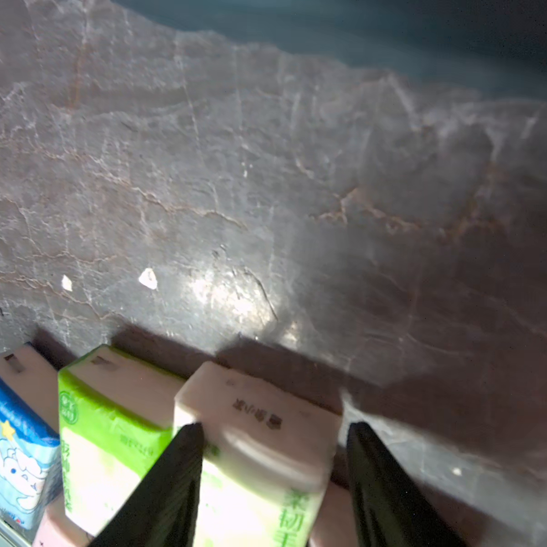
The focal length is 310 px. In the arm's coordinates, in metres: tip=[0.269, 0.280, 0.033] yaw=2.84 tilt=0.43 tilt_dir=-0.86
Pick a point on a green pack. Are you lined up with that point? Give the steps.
Green pack: at (260, 446)
Spot straight below the gripper: (272, 442)
Gap right in the image ≈ -0.002 m
Gap up in the image ≈ 0.003 m
Image right, in the arm's axes = (cos(yaw), sin(yaw)) = (cos(2.84), sin(2.84)) = (-0.955, 0.297)
Image up, in the arm's axes = (-sin(yaw), cos(yaw)) = (-0.297, -0.955)
Move = gap right × image right + gap up × image up = -0.002 × (-0.955, 0.297) + 0.003 × (-0.297, -0.955) = (0.001, -0.003) m
Target = tip + move = (0.269, 0.280) + (0.001, -0.003) = (0.270, 0.277) m
Length of the move = √(0.001² + (-0.003)²) = 0.003 m
Lined up (within 0.02 m)? 0.003 < 0.02, so yes
